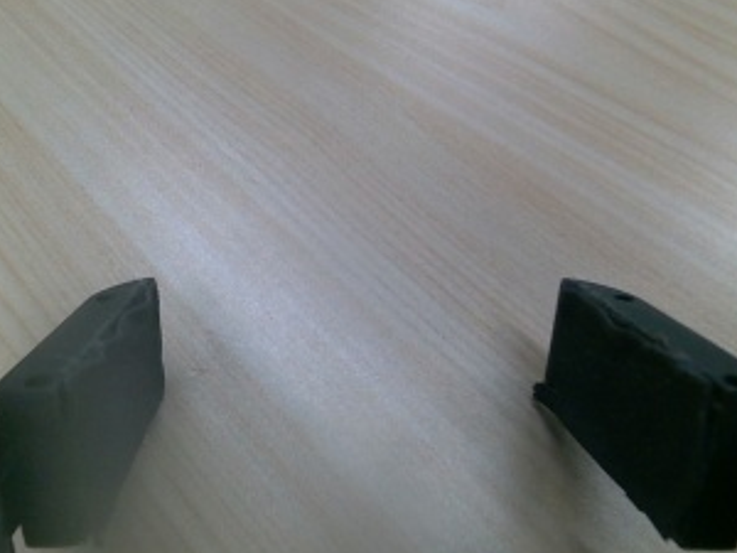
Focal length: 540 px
- what is distance of the point at (320, 500) to the camera
Report lengths in inches.
- About 3.7 in
- Find the distance between the point at (151, 72) and the camera. Report lengths in inches.
- About 5.7 in
- how far is it the point at (11, 30) to the point at (320, 500)
Report lengths in inches.
- About 6.2 in
- Depth to the point at (490, 379), please. Report lengths in inches.
- About 4.3 in
- Find the depth of the point at (327, 242). Report lengths in inches.
- About 4.8 in
- If I'm looking through this camera, how far away is the point at (703, 183), in inches?
- About 5.5 in
